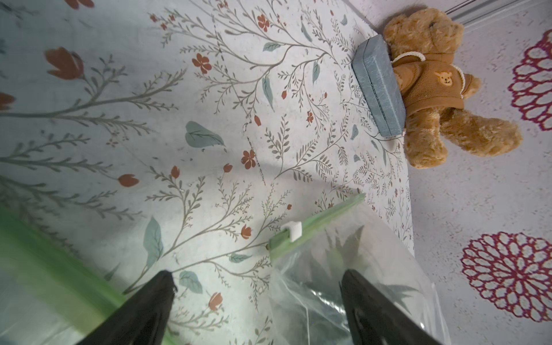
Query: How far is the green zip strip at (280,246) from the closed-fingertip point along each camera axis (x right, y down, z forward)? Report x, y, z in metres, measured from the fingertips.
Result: (0.017, 0.015, 0.084)
